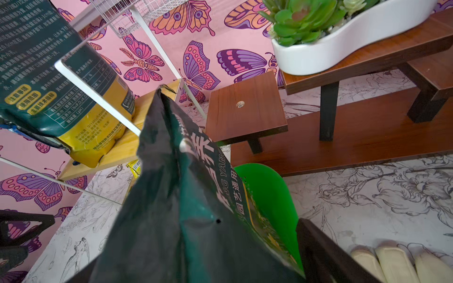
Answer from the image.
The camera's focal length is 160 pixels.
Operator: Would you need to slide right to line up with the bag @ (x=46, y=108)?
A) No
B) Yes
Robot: A
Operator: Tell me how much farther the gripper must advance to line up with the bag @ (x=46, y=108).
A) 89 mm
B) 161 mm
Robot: B
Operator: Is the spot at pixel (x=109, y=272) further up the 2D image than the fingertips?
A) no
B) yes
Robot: A
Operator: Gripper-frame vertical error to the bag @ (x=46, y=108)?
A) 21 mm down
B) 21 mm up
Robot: B
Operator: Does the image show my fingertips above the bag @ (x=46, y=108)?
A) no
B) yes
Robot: A
